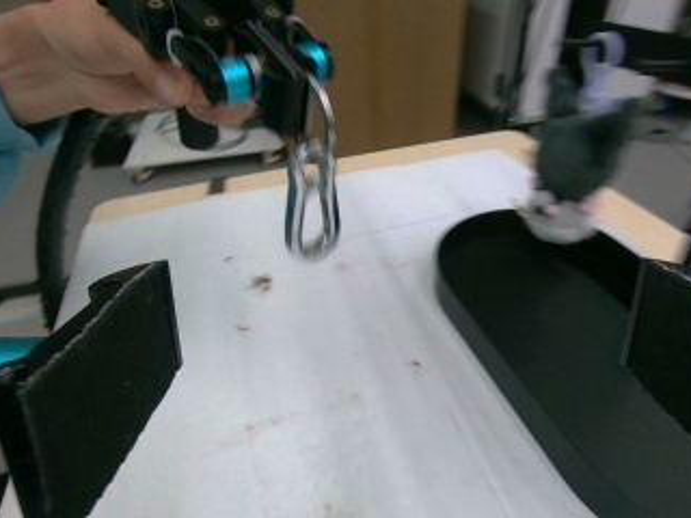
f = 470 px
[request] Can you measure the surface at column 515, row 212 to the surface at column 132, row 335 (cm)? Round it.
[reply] About 40 cm.
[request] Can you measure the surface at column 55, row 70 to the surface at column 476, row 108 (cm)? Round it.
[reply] About 238 cm.
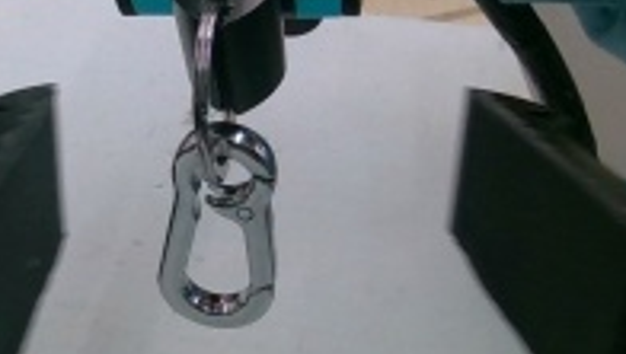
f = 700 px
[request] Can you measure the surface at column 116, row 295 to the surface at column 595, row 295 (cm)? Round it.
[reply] About 27 cm.
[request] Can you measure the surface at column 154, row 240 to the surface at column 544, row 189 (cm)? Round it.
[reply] About 28 cm.
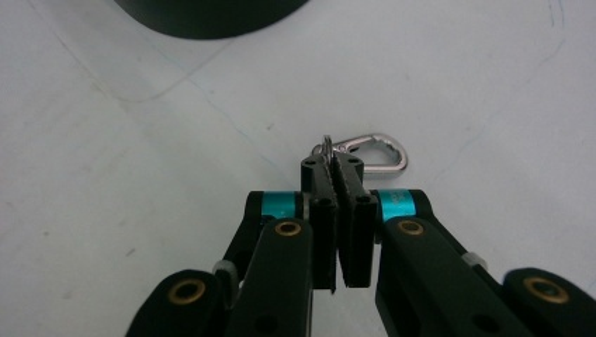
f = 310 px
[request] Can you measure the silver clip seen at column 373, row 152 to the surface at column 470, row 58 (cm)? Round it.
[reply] About 7 cm.
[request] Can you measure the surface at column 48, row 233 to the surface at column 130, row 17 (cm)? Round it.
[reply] About 13 cm.
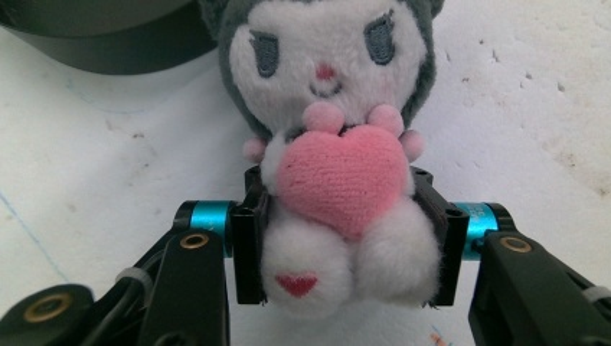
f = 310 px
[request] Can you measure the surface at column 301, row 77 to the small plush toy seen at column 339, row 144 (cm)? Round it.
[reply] About 2 cm.
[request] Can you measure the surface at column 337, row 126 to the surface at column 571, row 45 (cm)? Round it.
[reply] About 14 cm.
